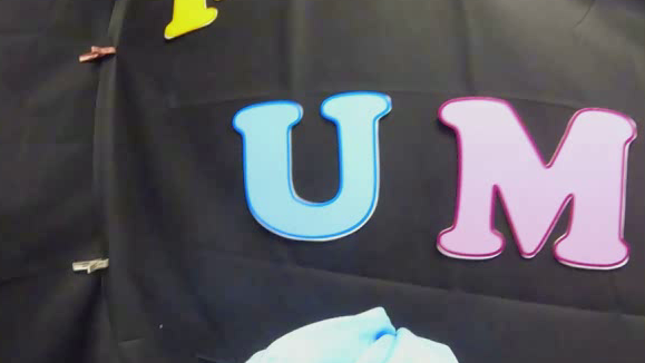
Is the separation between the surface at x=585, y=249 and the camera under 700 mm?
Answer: Yep.
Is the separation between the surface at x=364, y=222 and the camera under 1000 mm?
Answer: Yep.
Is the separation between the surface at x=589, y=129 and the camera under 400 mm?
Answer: Nope.
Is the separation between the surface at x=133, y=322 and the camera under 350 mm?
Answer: Nope.
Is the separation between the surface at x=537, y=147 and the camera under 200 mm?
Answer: Nope.
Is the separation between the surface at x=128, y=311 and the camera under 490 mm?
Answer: Nope.
